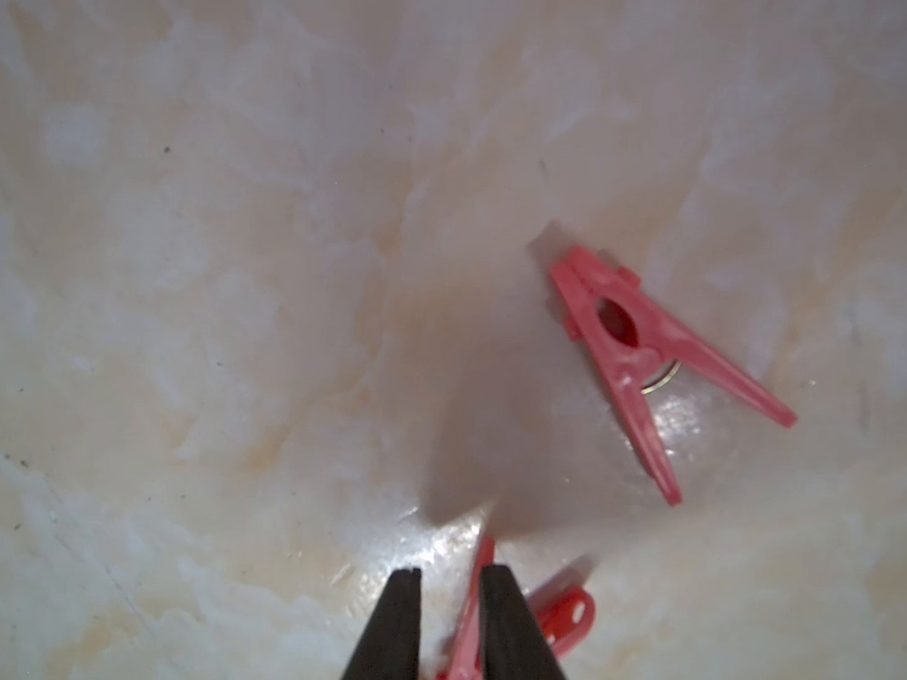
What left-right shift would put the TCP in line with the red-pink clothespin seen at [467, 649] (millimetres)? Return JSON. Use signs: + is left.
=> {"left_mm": -1}
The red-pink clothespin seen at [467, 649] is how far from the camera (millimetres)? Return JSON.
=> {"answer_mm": 105}
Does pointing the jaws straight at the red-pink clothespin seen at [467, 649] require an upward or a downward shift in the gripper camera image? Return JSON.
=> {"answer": "down"}
